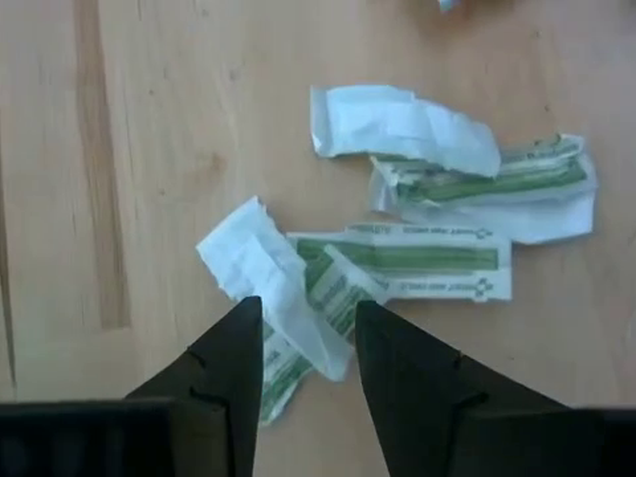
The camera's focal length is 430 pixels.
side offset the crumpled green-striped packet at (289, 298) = left by 0.6 cm
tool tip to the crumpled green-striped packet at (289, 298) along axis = 1.2 cm
